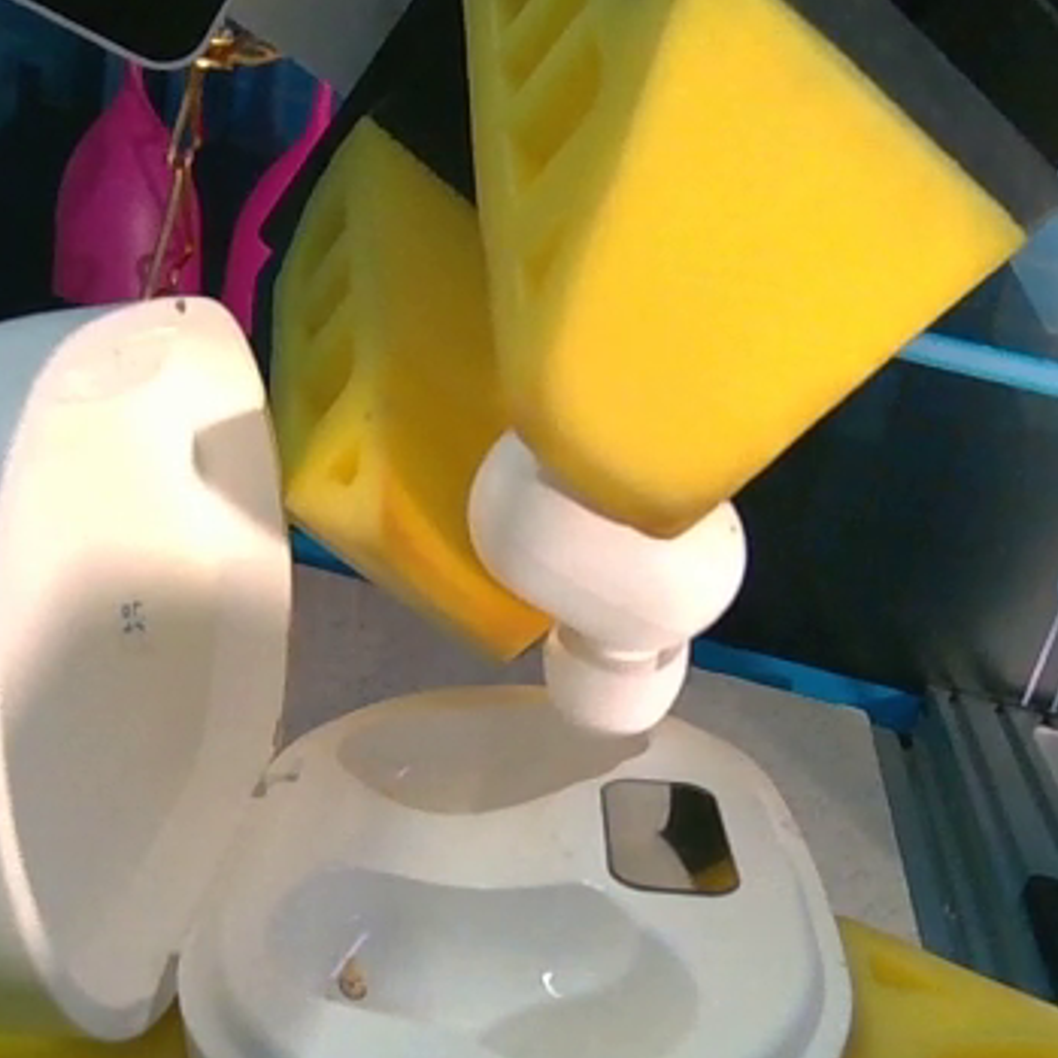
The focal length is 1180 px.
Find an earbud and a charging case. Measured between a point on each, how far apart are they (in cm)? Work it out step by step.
Earbud: pixel (607, 580), depth: about 8.0 cm
Charging case: pixel (516, 1047), depth: about 6.2 cm
Offset in the image plane: about 2.5 cm
Depth offset = 8.0 - 6.2 = 1.8 cm
Straight-line distance = sqrt(offset in the image plane^2 + depth offset^2) = sqrt(2.5^2 + 1.8^2) = 3.1 cm
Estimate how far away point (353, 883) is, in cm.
7.3
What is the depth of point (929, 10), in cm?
12.6
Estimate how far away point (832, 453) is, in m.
0.72
